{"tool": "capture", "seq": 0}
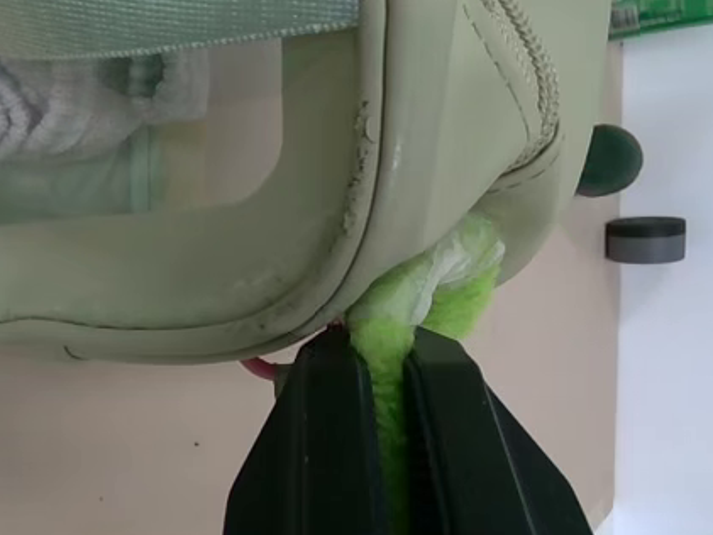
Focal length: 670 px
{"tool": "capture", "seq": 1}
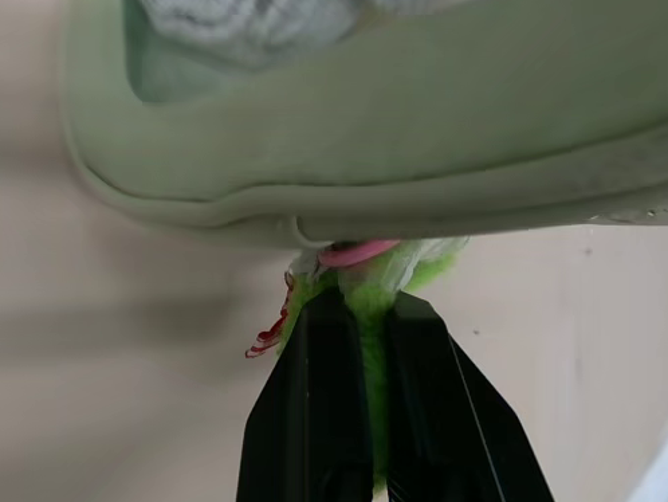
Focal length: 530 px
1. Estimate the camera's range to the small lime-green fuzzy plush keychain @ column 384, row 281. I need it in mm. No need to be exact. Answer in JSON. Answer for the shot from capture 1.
{"answer_mm": 83}
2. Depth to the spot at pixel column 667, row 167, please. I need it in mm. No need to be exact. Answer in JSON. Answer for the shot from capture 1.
{"answer_mm": 62}
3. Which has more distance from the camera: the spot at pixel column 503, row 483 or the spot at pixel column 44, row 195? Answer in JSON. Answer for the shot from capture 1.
{"answer": "spot at pixel column 44, row 195"}
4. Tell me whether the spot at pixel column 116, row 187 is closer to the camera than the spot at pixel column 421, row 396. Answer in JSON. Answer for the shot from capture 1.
{"answer": false}
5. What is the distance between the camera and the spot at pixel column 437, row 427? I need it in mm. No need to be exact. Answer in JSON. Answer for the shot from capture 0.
{"answer_mm": 70}
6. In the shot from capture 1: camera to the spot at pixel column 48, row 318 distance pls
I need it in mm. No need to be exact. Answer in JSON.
{"answer_mm": 117}
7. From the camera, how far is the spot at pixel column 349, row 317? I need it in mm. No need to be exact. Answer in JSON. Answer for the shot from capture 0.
{"answer_mm": 85}
